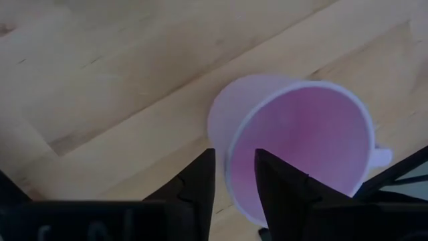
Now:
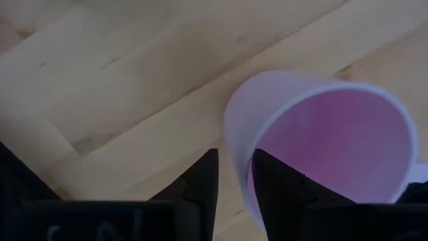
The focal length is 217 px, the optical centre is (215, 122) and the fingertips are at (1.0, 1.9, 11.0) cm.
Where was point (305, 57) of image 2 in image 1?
[279, 61]
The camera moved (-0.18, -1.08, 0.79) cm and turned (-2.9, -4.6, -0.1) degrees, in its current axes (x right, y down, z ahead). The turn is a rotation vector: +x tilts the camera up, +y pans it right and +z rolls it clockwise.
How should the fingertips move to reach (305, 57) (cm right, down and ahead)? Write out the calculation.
Same point in image 1: (279, 61)
Lens distortion: small
With the camera's turn undone = (279, 61) rotated by (2.9, 4.6, 0.1) degrees = (300, 47)
Disparity in y = 47 − 57 = -10 px
Pixels from centre = 47 − 122 = -75 px
Depth = (focal length × move down − pixels from centre × move ahead) ÷ disparity = (217 × (-1.08) − (-75) × 0.79) ÷ (-10) = (-234.36 − (-59.25)) ÷ (-10) = -175.11 ÷ (-10) = 17.5 cm
Right of the camera ≈ 7.4 cm
Down from the camera ≈ -5.3 cm
From the fingertips = (right, down, depth) − fingertips = (7.4, -5.3, 17.5) − (1.0, 1.9, 11.0) = (6.4, -7.2, 6.5) cm
Between the fingers? no
